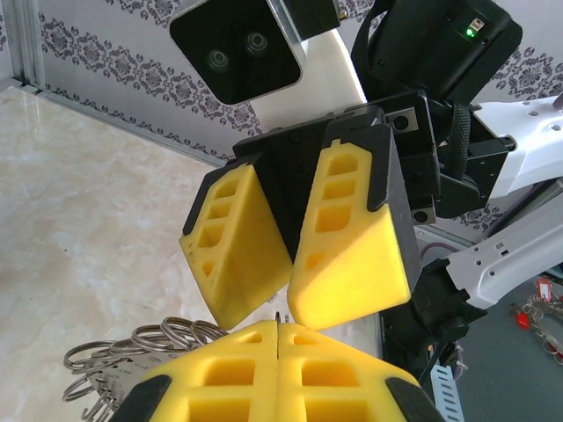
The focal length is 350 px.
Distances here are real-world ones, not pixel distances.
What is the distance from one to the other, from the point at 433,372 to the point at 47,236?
1.853 feet

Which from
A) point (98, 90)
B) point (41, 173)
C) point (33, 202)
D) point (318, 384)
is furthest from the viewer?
point (98, 90)

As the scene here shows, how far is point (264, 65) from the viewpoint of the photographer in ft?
0.45

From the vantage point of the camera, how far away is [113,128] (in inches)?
24.59

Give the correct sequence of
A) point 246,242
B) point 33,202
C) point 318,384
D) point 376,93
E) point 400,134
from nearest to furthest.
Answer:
point 318,384, point 246,242, point 400,134, point 376,93, point 33,202

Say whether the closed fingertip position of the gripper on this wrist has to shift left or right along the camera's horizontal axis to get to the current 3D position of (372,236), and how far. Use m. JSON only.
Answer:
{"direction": "right", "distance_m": 0.026}

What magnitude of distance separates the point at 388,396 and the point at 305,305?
0.04m

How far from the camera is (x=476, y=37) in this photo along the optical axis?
0.17 meters

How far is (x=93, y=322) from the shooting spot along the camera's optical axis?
0.39m

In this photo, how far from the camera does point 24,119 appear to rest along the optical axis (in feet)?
1.84

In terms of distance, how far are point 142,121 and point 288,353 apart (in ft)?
2.42

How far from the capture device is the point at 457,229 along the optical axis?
2.546ft

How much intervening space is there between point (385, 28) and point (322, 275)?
161 mm

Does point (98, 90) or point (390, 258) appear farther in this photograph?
point (98, 90)

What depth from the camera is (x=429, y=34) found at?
6.97 inches

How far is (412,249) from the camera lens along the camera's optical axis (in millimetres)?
117

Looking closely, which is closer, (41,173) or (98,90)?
(41,173)

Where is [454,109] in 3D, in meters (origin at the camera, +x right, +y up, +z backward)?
(0.107, 0.063, -0.206)

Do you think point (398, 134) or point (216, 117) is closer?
point (398, 134)

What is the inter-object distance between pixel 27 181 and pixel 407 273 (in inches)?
21.51

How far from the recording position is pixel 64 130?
0.58 m

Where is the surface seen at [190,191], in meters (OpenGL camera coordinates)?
(-0.143, 0.038, -0.584)

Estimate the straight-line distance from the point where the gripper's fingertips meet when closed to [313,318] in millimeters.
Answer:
11

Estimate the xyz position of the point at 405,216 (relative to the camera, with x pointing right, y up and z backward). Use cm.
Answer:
(4.3, -0.1, -11.4)

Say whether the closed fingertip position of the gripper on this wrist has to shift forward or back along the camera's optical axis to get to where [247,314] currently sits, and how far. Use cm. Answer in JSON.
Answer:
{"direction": "forward", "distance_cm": 2.9}

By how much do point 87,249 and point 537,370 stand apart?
2.422 ft

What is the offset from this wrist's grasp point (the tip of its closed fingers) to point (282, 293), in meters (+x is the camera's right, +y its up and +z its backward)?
(0.010, -0.082, -0.413)
